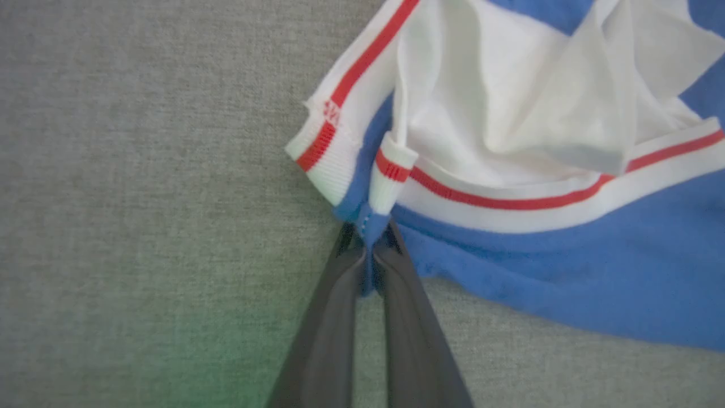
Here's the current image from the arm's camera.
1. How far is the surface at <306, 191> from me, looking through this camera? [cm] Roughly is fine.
9
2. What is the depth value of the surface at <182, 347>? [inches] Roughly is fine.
3
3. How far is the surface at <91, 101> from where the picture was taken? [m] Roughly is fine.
0.09
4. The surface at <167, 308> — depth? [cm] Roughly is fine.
8
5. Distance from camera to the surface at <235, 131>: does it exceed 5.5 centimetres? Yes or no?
Yes
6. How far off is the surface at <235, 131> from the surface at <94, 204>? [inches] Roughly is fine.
2
